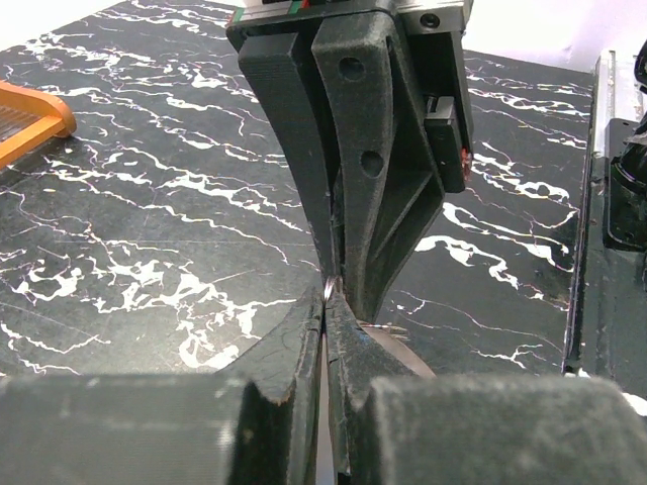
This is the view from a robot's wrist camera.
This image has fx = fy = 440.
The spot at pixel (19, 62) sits 54.5 centimeters from the camera.
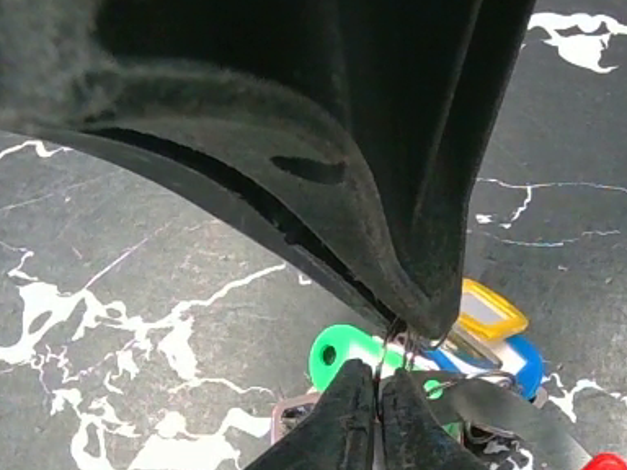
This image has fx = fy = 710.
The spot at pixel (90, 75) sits 4.4 centimeters from the camera.
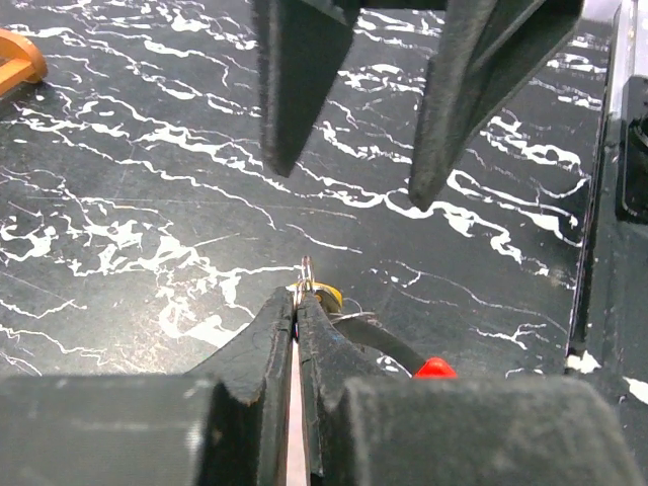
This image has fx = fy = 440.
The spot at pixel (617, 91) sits 42.0 centimeters from the camera.
